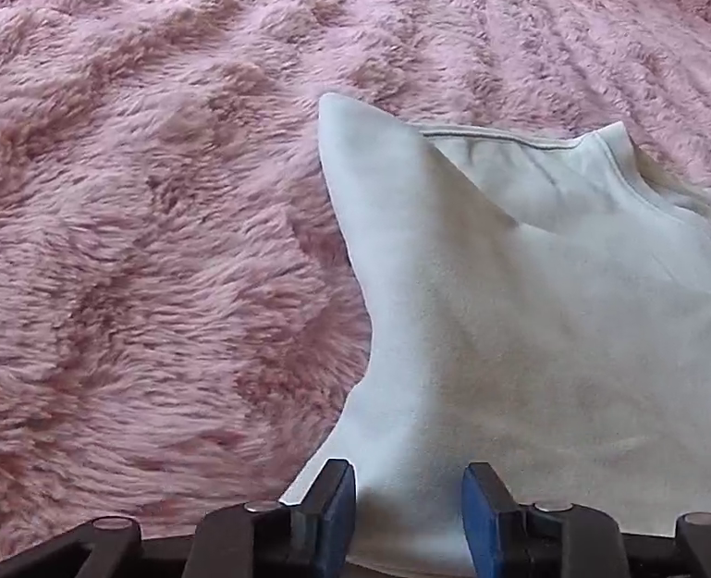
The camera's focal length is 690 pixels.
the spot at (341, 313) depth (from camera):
22.3 cm
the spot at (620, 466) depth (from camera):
18.7 cm
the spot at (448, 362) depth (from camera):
18.8 cm
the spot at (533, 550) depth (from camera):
9.9 cm
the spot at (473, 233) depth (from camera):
24.2 cm
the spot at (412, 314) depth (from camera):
19.8 cm
